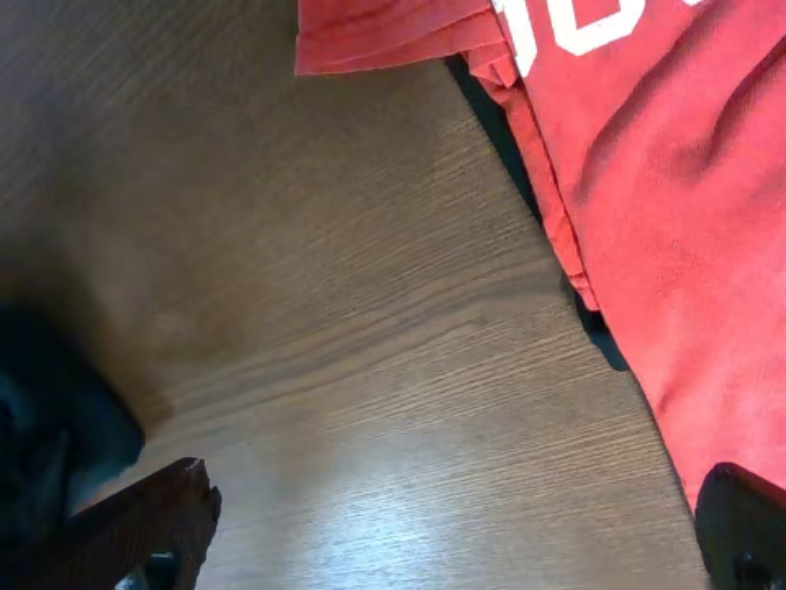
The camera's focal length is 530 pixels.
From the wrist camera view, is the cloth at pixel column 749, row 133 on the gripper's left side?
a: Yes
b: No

b: No

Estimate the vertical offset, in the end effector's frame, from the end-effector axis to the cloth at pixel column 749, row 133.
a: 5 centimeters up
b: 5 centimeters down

a: 5 centimeters up

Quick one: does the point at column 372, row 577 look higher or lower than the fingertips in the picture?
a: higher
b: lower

b: lower

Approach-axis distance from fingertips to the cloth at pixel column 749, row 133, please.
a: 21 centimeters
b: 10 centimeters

b: 10 centimeters

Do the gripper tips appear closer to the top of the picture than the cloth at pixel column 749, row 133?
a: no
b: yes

a: no

